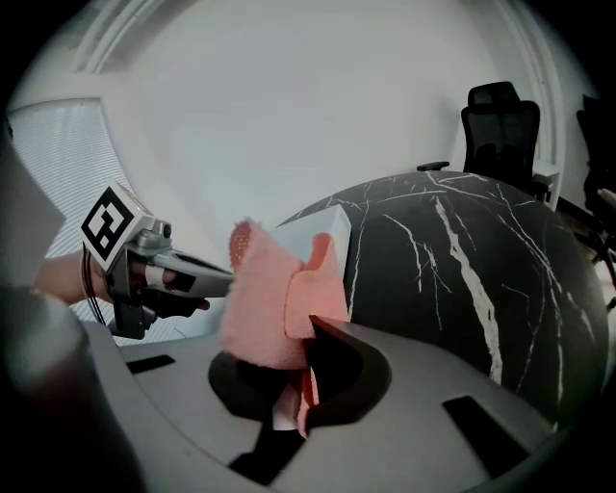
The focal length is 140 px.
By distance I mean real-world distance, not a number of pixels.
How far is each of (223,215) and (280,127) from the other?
0.69m

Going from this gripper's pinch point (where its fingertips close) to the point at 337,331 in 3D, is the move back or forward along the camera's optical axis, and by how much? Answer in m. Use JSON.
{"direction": "back", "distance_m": 0.027}

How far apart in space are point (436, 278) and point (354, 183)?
80.2cm

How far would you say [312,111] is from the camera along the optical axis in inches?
24.36

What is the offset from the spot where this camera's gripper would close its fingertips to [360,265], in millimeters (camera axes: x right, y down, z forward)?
(86, -23, 105)

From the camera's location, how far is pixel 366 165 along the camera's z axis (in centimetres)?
74.9

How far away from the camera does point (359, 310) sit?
155 mm

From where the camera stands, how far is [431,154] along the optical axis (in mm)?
666

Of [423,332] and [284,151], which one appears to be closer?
[423,332]

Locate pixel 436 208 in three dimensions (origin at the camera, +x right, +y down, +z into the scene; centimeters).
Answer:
(24.2, -7.1, 21.8)

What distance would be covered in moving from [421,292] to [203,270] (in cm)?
23.9

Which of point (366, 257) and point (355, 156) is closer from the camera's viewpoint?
point (366, 257)

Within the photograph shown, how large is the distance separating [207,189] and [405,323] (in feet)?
3.87

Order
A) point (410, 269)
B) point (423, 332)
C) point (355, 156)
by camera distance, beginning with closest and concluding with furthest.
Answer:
point (423, 332), point (410, 269), point (355, 156)

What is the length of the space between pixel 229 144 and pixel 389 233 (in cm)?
97.9

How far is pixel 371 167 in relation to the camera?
0.75 metres

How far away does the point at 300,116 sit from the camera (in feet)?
2.08

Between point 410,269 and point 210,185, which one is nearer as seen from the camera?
point 410,269

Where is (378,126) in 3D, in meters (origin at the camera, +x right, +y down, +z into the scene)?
(0.394, -0.668, 0.632)

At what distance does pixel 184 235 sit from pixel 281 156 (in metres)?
0.88

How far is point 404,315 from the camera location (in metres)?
0.12

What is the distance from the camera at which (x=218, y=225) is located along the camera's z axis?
99.2 centimetres

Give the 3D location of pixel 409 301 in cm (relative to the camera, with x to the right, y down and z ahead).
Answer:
(10.8, 6.0, 13.1)

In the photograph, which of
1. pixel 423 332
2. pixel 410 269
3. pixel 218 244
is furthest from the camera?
pixel 218 244

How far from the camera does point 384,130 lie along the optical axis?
63.9cm

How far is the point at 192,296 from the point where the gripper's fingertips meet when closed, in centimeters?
11.6

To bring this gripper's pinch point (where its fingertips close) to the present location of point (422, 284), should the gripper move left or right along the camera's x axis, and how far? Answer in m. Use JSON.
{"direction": "right", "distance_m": 0.136}
